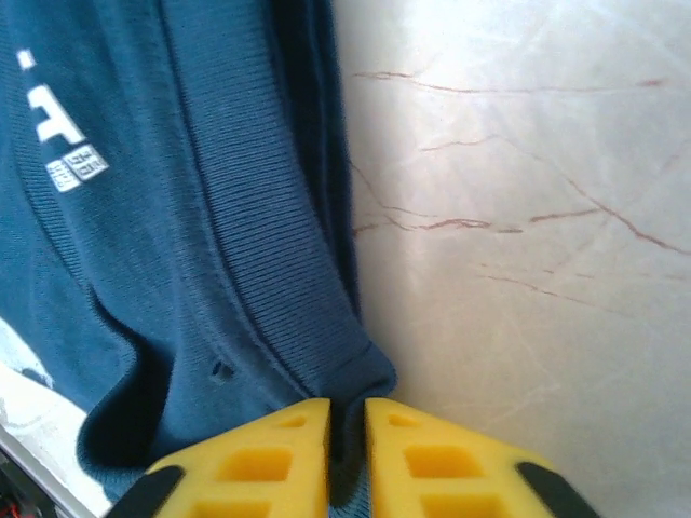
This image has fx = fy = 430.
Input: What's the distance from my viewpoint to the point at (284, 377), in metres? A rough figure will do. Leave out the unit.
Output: 0.09
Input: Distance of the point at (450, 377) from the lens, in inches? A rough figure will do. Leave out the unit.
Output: 3
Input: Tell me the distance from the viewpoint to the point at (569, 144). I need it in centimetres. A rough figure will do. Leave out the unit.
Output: 6
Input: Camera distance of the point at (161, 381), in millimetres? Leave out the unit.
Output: 135
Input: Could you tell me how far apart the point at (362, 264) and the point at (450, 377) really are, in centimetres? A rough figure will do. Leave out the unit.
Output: 3
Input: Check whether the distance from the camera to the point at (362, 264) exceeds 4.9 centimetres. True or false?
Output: true
